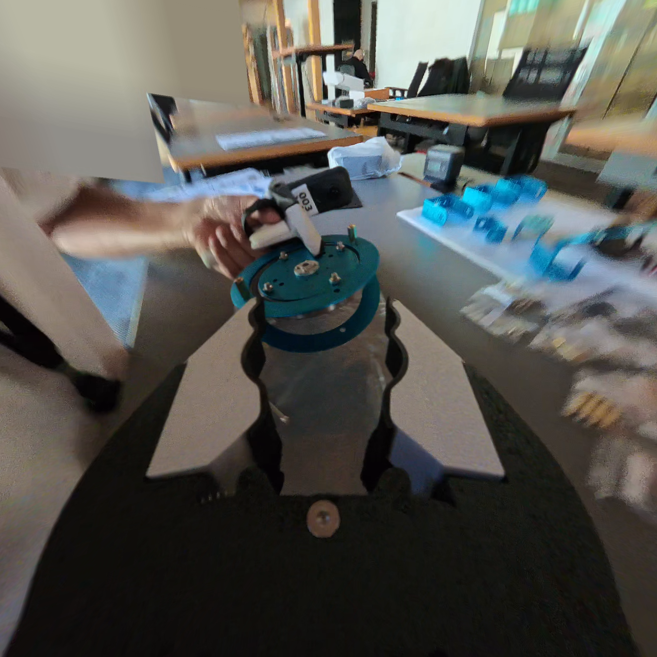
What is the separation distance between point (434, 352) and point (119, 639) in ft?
0.31

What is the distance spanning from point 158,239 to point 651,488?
492 millimetres

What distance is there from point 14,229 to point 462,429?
1.002 feet

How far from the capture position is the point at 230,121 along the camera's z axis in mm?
1677

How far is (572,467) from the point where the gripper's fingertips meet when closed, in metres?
0.20

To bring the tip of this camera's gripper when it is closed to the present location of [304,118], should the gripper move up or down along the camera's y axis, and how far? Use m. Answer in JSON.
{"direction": "up", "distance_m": 1.204}

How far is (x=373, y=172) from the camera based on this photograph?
2.204ft

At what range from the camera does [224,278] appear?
1.249ft

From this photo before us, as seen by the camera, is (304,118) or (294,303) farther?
(304,118)

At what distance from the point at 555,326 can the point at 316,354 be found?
0.25 metres

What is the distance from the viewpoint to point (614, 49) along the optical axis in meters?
2.85

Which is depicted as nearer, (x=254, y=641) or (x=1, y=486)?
(x=254, y=641)

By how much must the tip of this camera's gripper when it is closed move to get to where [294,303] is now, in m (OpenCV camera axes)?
(-0.022, -0.002, 0.035)

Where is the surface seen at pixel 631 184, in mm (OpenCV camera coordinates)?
(1010, -481, 919)

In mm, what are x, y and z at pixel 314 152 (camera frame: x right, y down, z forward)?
(-58, -723, 1132)

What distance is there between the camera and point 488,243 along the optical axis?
0.41m

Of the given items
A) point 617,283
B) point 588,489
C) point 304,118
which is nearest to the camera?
point 588,489

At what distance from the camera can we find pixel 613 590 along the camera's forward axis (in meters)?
0.04

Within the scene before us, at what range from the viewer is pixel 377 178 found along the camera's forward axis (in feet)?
2.26

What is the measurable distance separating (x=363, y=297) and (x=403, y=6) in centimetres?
742.9

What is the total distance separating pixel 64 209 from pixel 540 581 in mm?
488

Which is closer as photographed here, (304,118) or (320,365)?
(320,365)

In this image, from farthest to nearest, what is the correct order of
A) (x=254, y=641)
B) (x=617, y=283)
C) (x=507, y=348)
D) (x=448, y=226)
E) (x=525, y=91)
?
(x=525, y=91)
(x=448, y=226)
(x=617, y=283)
(x=507, y=348)
(x=254, y=641)

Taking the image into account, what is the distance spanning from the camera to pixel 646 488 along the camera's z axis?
174 millimetres

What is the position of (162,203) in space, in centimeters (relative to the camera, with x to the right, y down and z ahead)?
(-20.7, -15.6, 34.4)

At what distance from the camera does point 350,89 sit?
2708 mm

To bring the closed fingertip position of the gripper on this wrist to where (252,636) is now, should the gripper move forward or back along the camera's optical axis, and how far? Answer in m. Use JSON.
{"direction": "back", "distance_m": 0.115}
